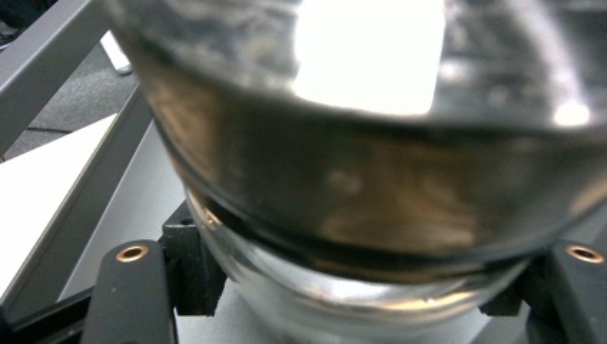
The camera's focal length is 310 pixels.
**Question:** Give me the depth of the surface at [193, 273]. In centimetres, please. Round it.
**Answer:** 7

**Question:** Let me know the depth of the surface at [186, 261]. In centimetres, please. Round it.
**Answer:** 7

